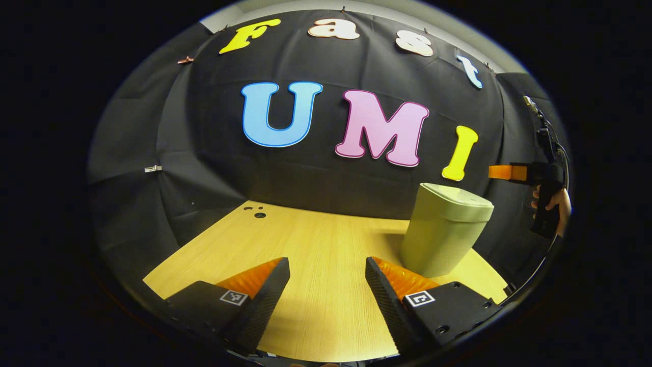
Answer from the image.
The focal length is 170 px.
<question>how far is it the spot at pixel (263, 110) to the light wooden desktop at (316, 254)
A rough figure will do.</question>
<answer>64 cm.</answer>
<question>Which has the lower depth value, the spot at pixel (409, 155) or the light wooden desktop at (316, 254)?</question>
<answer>The light wooden desktop at (316, 254).</answer>
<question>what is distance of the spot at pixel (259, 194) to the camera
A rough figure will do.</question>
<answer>73 cm.</answer>
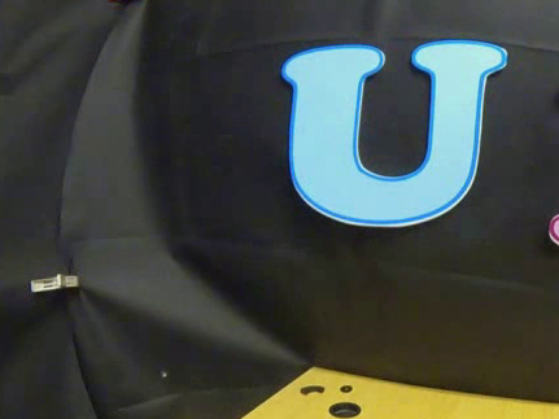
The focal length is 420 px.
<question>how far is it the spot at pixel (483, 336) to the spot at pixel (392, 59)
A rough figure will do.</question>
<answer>51 cm.</answer>
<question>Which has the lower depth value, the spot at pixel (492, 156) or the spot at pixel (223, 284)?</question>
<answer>The spot at pixel (492, 156).</answer>
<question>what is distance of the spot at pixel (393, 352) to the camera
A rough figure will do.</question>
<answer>62 cm.</answer>
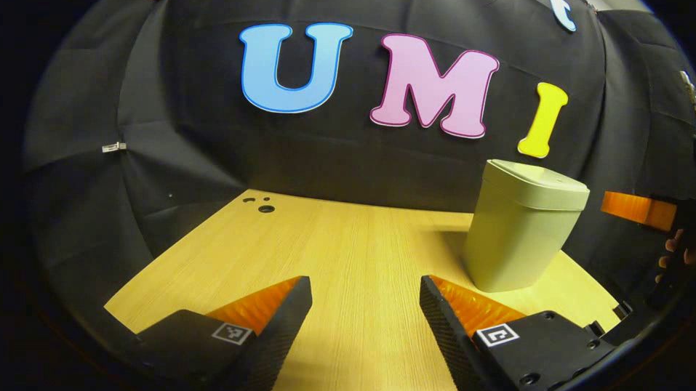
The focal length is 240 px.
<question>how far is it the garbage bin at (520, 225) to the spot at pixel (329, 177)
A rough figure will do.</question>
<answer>57 cm.</answer>
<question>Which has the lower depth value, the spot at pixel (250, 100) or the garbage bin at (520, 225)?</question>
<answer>The garbage bin at (520, 225).</answer>
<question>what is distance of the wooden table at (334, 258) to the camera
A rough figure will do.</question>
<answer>52 cm.</answer>
